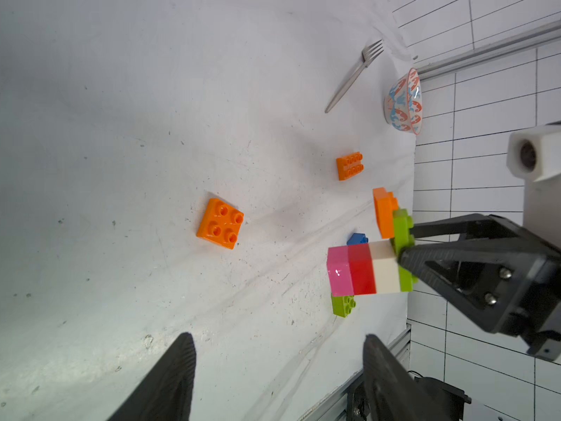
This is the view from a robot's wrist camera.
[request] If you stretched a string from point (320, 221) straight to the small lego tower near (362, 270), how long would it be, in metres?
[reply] 0.128 m
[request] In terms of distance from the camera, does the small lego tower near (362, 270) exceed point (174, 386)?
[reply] Yes
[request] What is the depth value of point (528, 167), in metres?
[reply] 0.175 m
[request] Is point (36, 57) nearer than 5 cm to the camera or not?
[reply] No
